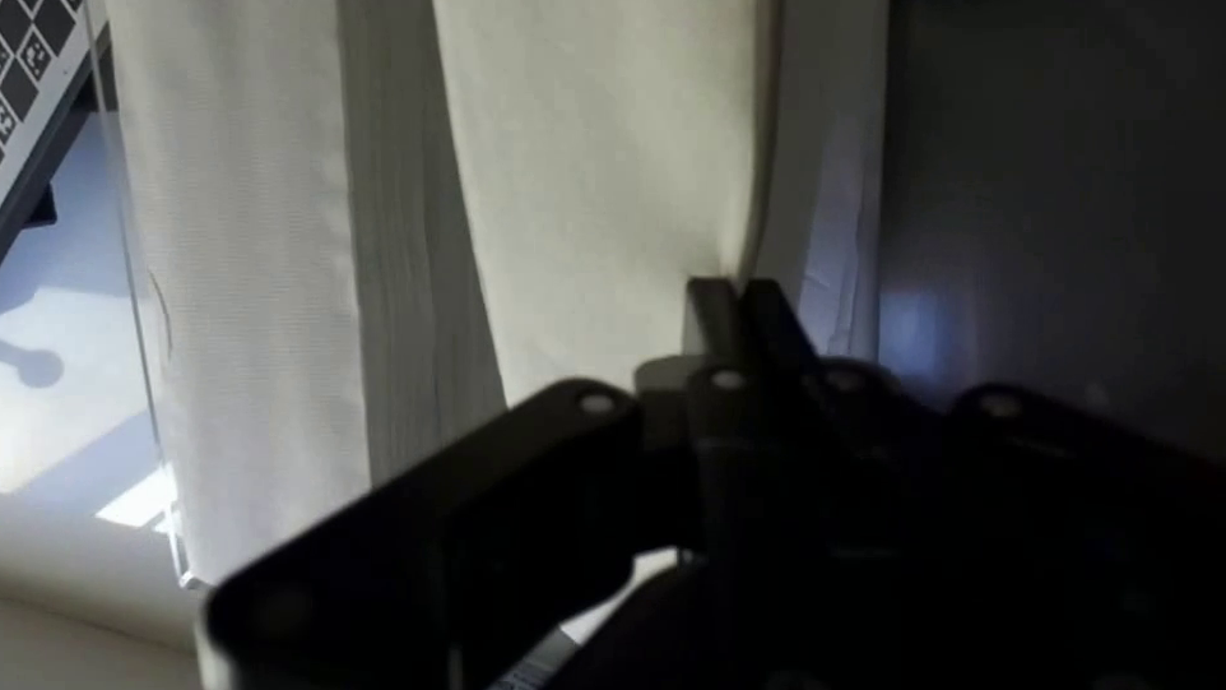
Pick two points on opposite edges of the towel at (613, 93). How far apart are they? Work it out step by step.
True span ~ 6.1 cm
Edge pixels: (447, 93), (769, 93)
Span in the image = 769 - 447 = 322 px
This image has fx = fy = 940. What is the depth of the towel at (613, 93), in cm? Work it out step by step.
Distance = focal length * true span / span in the image = 940 * 6.1 / 322 = 17.8 cm
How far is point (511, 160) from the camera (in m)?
0.180
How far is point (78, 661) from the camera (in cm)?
63.2
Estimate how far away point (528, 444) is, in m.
0.112
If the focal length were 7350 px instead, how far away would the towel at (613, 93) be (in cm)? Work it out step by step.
Distance = focal length * true span / span in the image = 7350 * 6.1 / 322 = 139.2 cm
